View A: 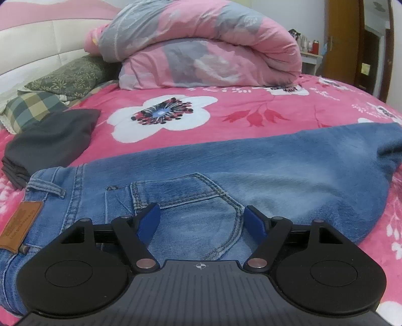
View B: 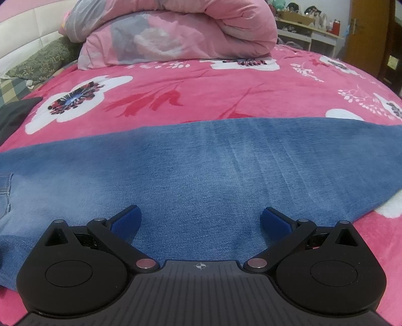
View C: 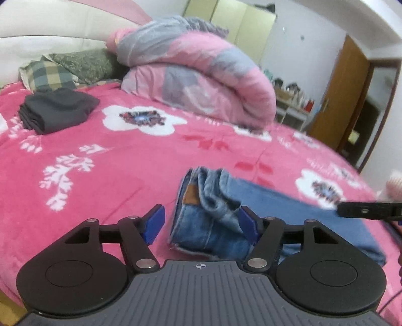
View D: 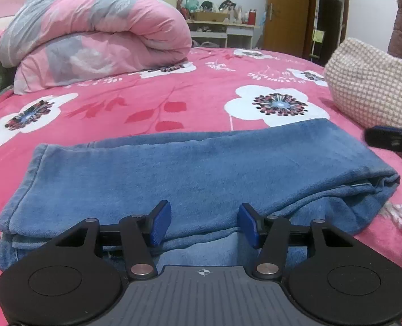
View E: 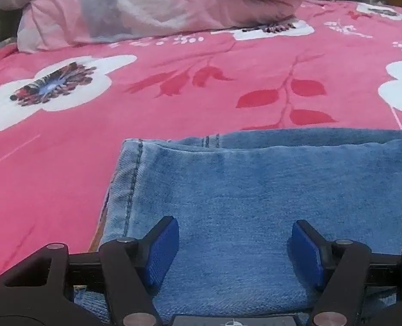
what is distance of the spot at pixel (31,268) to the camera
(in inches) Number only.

3.3

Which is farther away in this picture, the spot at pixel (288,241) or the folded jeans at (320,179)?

folded jeans at (320,179)

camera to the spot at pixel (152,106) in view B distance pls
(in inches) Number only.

11.1

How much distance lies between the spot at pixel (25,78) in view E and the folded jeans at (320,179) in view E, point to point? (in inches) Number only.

20.1

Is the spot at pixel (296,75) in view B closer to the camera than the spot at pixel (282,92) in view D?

Yes.

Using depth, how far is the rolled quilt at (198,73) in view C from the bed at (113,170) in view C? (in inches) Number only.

22.1

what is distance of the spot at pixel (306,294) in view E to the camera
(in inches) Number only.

4.8

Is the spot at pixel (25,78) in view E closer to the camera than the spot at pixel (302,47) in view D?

Yes.

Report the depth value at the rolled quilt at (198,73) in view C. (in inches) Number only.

26.5

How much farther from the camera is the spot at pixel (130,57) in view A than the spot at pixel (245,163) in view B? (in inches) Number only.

14.4

